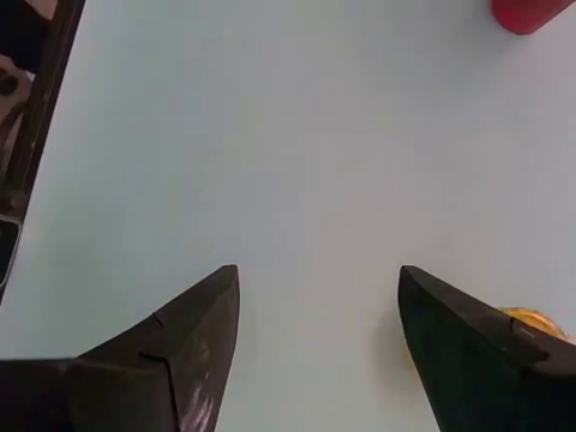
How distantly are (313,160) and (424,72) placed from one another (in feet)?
0.384

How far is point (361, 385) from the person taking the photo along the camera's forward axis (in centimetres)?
27.5

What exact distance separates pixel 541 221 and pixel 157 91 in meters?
0.312

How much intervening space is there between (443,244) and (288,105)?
0.157m

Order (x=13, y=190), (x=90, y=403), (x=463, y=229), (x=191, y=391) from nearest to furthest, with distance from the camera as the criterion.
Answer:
(x=90, y=403) → (x=191, y=391) → (x=13, y=190) → (x=463, y=229)

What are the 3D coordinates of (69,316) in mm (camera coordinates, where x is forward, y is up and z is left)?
(254, -66, 145)

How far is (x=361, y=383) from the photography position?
0.275m

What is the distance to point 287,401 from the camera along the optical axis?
0.873 ft

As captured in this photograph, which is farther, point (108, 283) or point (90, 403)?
point (108, 283)

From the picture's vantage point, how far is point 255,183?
0.922 ft

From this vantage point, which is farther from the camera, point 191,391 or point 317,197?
point 317,197

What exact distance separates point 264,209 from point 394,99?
13.4cm

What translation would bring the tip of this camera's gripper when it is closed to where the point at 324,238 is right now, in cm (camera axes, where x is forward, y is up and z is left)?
(17.4, 0.3, -1.7)

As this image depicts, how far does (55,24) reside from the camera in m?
0.272

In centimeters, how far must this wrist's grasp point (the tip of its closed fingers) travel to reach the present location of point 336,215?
18.0

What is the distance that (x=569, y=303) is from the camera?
30.5cm

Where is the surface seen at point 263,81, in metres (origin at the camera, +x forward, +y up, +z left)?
(0.290, 0.101, 0.018)

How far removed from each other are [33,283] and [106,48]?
0.171m

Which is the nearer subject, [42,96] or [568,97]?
[42,96]

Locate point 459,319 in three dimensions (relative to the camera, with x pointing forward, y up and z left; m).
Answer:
(0.074, -0.020, -0.033)

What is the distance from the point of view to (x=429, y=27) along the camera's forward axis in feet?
1.030

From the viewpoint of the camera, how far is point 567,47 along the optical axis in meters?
0.330

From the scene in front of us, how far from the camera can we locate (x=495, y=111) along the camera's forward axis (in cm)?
31.4

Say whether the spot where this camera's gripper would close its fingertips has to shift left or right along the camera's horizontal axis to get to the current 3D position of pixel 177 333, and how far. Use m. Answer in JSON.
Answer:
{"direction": "left", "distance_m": 0.029}

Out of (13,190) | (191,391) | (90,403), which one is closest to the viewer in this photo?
(90,403)

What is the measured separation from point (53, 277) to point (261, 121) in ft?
0.584

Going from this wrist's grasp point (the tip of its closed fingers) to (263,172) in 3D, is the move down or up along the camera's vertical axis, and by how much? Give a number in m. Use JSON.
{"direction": "up", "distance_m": 0.051}
